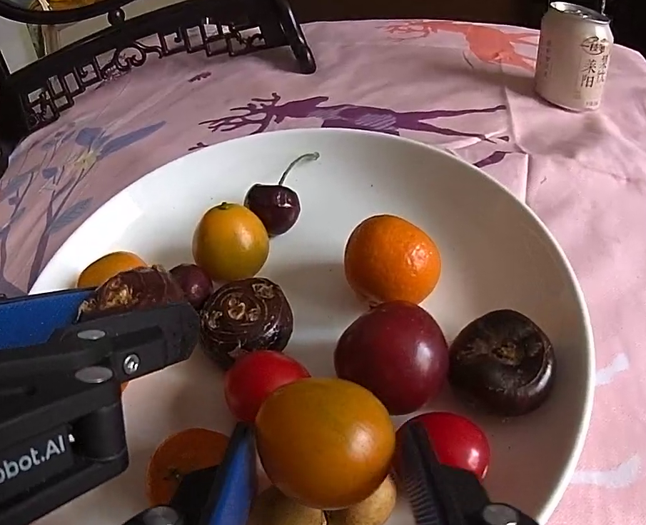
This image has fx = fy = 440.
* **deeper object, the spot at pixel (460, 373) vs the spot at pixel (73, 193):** The spot at pixel (73, 193).
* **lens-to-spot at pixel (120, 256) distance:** 19 cm.
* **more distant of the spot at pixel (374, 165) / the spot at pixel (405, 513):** The spot at pixel (374, 165).
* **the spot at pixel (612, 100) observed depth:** 33 cm.
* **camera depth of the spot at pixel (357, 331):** 15 cm.
